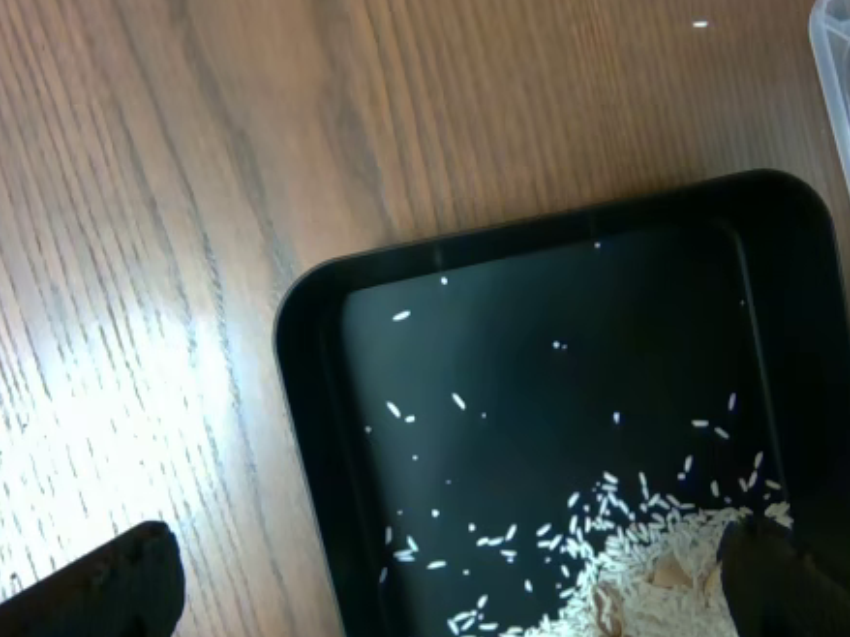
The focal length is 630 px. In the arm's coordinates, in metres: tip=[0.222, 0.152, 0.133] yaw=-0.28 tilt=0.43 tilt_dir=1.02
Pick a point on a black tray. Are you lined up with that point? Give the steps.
Black tray: pixel (330, 370)
Spot straight below the gripper: (401, 404)
Error right in the picture ≈ -0.026 m
Error up in the picture ≈ 0.013 m
Picture right, in the arm's axes = (cos(yaw), sin(yaw)) = (cos(-0.28), sin(-0.28)) = (0.961, -0.276)
Picture up, in the arm's axes = (-sin(yaw), cos(yaw)) = (0.276, 0.961)
Move = error right × picture right + error up × picture up = -0.026 × (0.961, -0.276) + 0.013 × (0.276, 0.961) = (-0.021, 0.020) m
Goal = tip + move = (0.222, 0.152) + (-0.021, 0.020) = (0.201, 0.172) m
Length of the move = √((-0.021)² + 0.020²) = 0.029 m
Lined up (within 0.02 m)? 0.029 ≥ 0.02, so no
